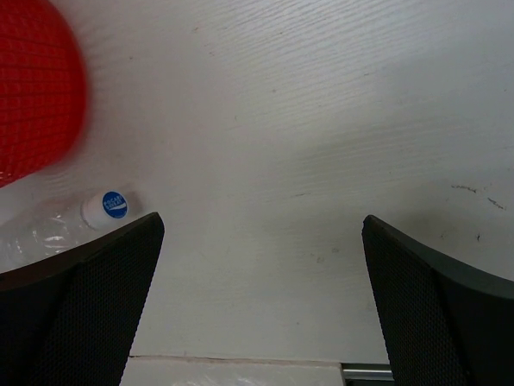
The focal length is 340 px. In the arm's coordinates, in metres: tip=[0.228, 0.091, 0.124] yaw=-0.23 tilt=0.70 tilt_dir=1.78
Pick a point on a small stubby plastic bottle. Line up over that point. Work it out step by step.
Small stubby plastic bottle: at (60, 224)
Where the gripper would land: (319, 169)
Gap right in the picture ≈ -0.279 m
Gap up in the picture ≈ -0.082 m
Picture right, in the arm's axes = (cos(yaw), sin(yaw)) = (cos(-0.23), sin(-0.23)) = (0.974, -0.228)
Picture up, in the arm's axes = (-sin(yaw), cos(yaw)) = (0.228, 0.974)
Move = gap right × picture right + gap up × picture up = -0.279 × (0.974, -0.228) + (-0.082) × (0.228, 0.974) = (-0.290, -0.016) m
Goal = tip + move = (0.228, 0.091) + (-0.290, -0.016) = (-0.062, 0.075) m
Length of the move = √((-0.290)² + (-0.016)²) = 0.290 m
Lined up to begin with (within 0.02 m)? 0.290 ≥ 0.02, so no
